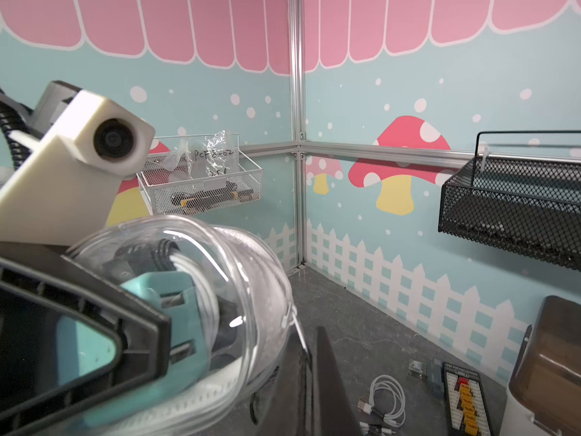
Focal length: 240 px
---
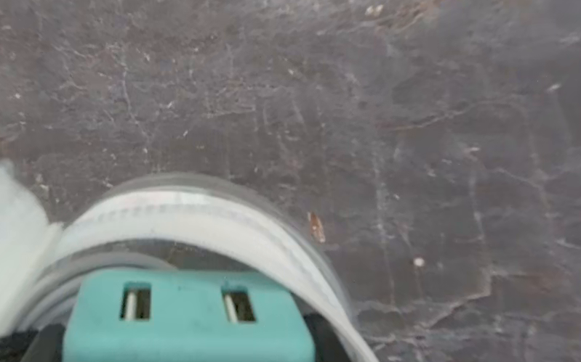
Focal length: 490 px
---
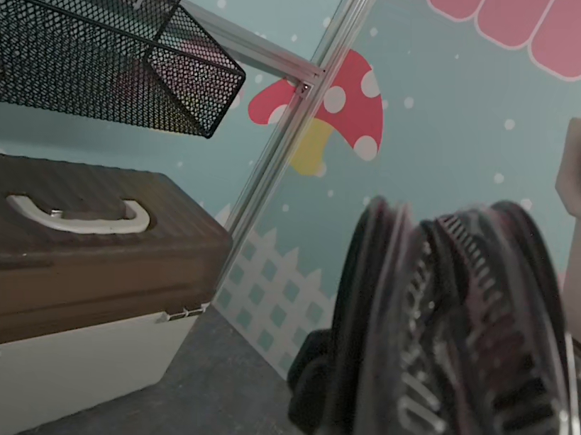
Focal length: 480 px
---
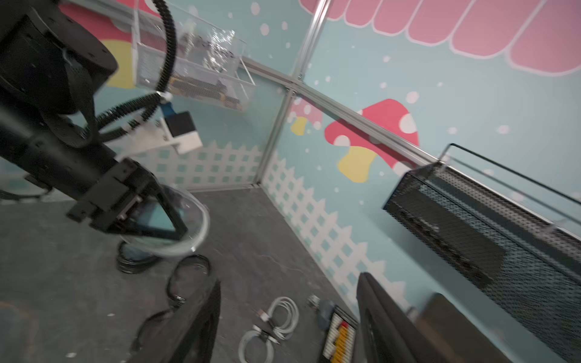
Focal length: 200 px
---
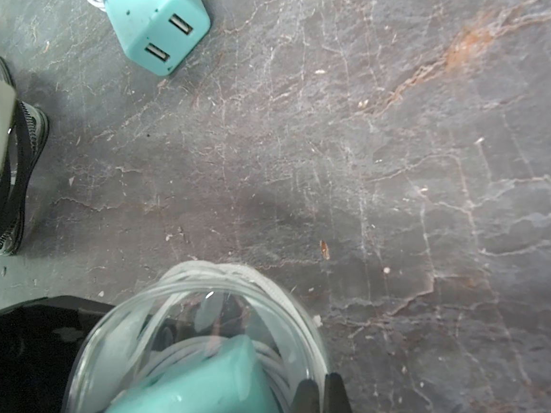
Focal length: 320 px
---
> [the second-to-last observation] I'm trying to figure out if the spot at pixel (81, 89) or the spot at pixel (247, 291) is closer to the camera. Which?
spot at pixel (81, 89)
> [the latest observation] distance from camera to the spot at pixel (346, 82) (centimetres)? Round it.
13
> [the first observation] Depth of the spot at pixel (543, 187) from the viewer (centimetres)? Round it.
38
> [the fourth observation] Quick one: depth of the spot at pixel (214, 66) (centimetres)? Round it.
54
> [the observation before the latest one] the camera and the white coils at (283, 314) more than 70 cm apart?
no
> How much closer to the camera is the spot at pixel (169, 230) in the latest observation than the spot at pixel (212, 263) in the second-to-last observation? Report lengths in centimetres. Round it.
35
